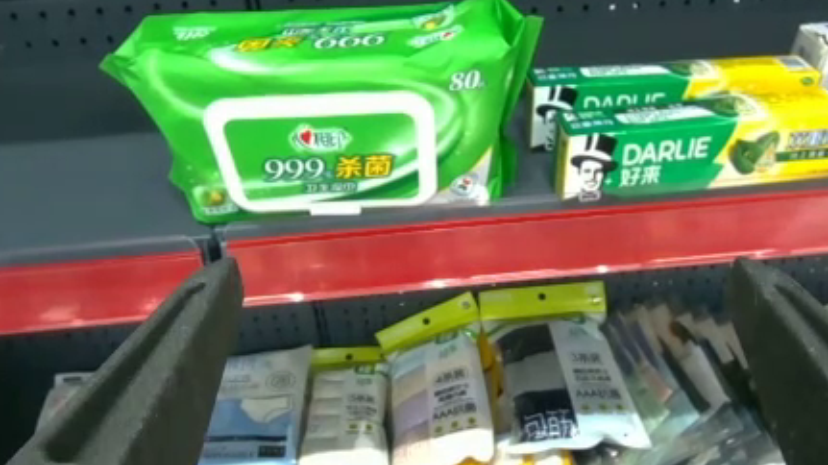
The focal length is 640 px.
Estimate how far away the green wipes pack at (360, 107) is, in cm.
33.1
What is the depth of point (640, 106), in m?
0.40
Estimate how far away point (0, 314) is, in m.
0.37
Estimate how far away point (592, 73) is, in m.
0.42
